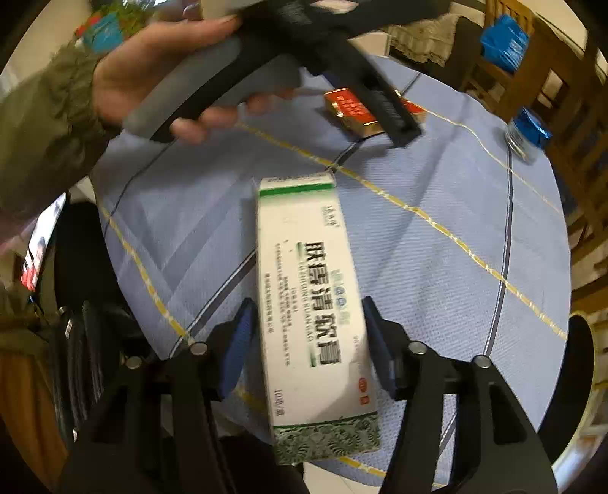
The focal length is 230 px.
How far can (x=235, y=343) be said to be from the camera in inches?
3.23

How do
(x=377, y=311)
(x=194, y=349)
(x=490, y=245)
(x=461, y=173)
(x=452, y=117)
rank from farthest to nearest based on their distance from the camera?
1. (x=452, y=117)
2. (x=461, y=173)
3. (x=490, y=245)
4. (x=377, y=311)
5. (x=194, y=349)

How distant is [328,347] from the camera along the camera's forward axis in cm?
9.0

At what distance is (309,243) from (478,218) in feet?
0.51

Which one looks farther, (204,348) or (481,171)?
(481,171)

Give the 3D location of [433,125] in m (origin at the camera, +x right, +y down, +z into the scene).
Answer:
(0.143, -0.135, 0.211)

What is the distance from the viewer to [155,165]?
0.19 meters

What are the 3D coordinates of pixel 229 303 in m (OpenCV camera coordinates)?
(-0.048, 0.036, 0.136)

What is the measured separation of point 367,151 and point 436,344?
0.16m

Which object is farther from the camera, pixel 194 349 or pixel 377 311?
pixel 377 311

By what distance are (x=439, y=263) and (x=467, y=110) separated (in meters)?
0.26

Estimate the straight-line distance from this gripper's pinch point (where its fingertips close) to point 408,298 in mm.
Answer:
63

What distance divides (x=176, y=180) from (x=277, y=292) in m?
0.15

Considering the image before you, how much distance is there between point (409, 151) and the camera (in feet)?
0.63

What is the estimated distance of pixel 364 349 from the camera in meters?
0.09

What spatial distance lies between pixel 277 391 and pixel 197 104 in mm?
161

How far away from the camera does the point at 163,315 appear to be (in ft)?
0.43

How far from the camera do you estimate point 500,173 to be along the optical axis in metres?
0.19

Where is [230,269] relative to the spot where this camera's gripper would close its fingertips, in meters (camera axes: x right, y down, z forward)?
(-0.050, -0.021, 0.016)

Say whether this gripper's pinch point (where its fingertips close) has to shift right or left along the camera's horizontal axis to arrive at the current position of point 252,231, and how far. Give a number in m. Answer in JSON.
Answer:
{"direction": "left", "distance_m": 0.039}

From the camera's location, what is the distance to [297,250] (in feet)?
0.38

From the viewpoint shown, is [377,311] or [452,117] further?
[452,117]

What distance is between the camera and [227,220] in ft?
0.53

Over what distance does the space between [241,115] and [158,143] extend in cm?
10.1

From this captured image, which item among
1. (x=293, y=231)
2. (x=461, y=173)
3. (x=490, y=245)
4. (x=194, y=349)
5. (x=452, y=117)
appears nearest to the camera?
(x=194, y=349)

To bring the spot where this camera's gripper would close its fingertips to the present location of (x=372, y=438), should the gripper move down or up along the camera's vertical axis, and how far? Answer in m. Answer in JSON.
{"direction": "down", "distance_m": 0.044}

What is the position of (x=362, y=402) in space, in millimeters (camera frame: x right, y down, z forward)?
(23, 64, 78)
